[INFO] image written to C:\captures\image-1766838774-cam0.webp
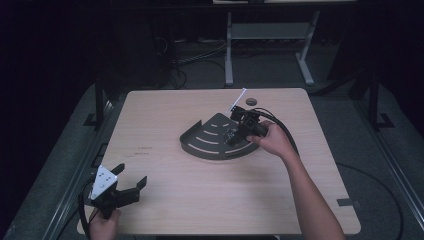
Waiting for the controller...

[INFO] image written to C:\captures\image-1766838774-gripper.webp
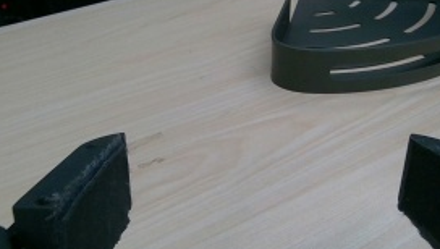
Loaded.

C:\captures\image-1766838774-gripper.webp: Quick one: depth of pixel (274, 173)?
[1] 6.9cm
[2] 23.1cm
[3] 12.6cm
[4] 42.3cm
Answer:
2
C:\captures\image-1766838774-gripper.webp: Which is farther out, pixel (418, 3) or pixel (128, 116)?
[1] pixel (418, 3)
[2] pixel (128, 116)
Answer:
1
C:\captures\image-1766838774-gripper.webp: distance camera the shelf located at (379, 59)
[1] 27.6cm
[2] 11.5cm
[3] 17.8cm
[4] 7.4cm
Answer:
1
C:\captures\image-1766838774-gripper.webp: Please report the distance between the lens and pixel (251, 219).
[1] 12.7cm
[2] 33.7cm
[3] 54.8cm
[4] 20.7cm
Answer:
4
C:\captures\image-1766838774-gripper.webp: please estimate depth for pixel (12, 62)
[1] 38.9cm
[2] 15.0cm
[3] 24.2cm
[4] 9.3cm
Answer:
1
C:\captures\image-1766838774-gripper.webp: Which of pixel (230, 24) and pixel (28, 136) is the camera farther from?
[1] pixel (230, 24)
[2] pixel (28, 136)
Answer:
1
